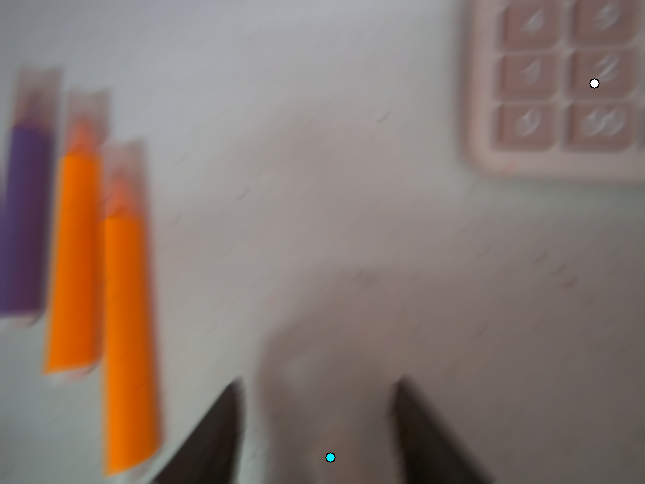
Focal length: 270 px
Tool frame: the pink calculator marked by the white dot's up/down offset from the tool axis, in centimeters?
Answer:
up by 9.1
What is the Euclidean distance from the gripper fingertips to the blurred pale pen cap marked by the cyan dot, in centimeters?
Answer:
2.5
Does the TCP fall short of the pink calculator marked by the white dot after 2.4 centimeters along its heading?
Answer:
yep
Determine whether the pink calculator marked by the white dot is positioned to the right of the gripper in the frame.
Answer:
yep
